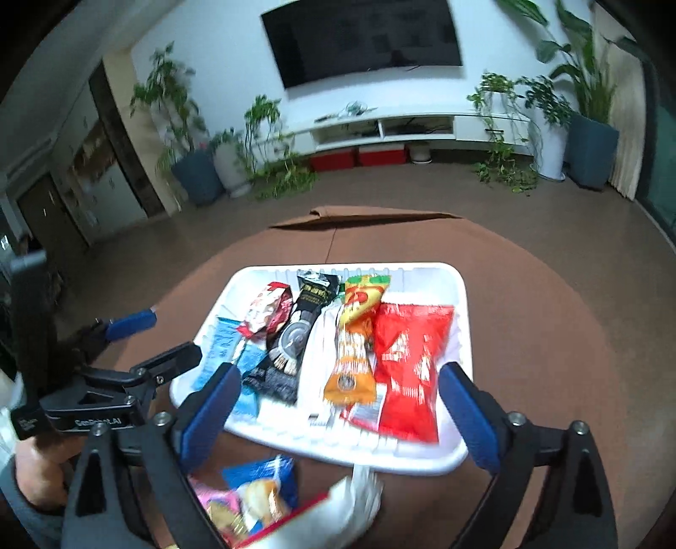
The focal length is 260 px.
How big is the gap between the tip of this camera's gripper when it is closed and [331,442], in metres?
0.077

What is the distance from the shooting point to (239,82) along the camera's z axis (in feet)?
4.698

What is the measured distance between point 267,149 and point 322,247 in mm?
1737

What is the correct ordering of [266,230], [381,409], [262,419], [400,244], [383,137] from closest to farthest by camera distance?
[381,409] < [262,419] < [400,244] < [266,230] < [383,137]

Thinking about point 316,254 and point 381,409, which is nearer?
point 381,409

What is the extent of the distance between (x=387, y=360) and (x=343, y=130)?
6.316ft

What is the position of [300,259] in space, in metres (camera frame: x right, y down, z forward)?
(-0.053, -0.044, 0.356)

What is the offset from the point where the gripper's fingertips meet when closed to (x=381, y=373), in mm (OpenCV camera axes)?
(31, 23, 51)

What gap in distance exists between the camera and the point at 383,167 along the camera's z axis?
1677 millimetres

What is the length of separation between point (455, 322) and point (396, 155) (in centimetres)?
175.7

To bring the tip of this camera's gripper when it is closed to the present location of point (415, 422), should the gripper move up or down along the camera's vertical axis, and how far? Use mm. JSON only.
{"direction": "down", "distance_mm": 53}

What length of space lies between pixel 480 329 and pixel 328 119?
1845 mm

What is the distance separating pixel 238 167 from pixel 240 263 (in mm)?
1842

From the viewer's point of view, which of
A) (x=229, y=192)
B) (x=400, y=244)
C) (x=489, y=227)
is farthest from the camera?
(x=229, y=192)

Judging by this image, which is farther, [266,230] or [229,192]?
[229,192]

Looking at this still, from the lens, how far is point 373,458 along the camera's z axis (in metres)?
0.142

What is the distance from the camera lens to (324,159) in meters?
1.753

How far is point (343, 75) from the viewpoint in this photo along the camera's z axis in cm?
136.6

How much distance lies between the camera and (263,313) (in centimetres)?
24.8

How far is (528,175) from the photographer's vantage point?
1.198 m

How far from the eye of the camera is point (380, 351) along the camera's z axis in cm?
19.5

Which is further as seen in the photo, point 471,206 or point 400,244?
point 471,206

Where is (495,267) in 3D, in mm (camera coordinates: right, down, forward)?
(183, -28, 261)

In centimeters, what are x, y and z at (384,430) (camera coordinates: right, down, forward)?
(3.2, 9.6, 15.8)

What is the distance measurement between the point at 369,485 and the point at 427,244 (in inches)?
11.07

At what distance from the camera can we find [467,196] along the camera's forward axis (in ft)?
3.982

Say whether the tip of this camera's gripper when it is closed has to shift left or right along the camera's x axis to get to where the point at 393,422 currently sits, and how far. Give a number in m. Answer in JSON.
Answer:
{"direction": "right", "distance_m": 0.037}
